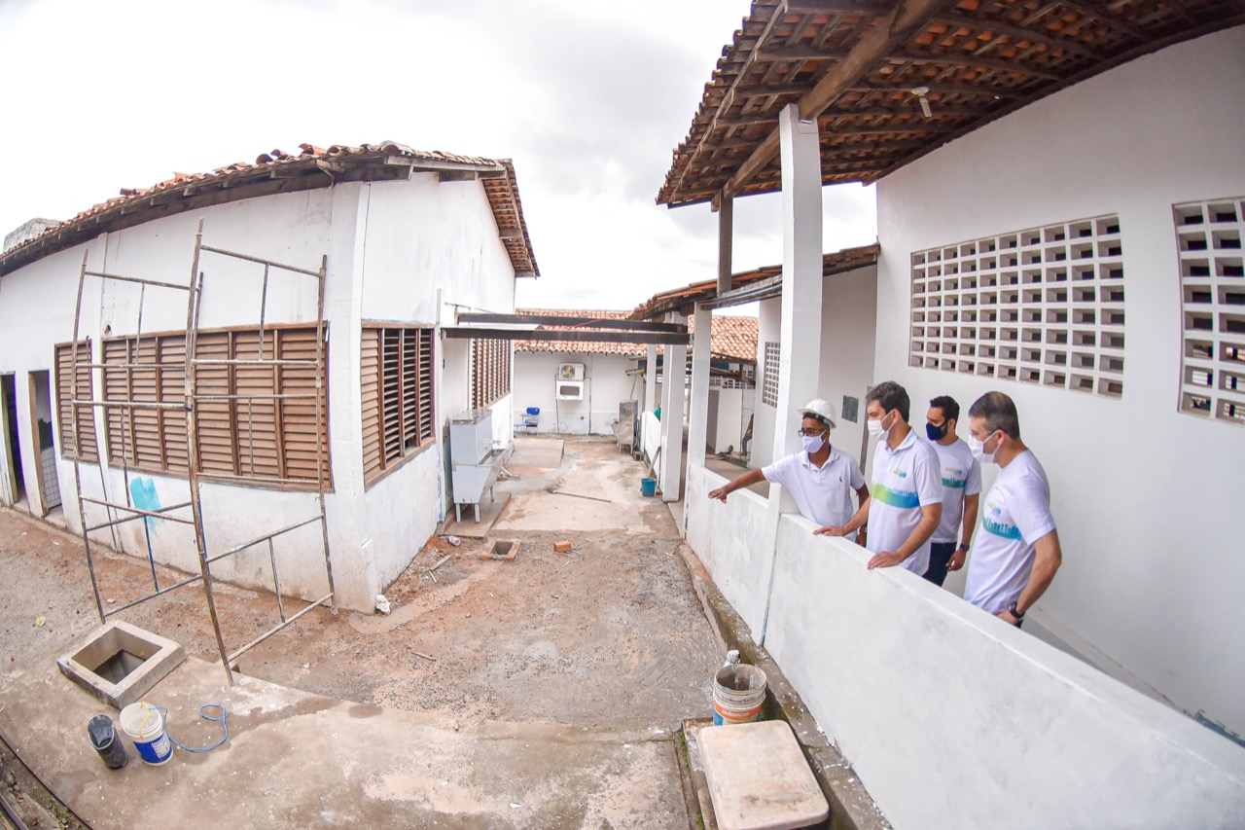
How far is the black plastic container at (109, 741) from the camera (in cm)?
312.7
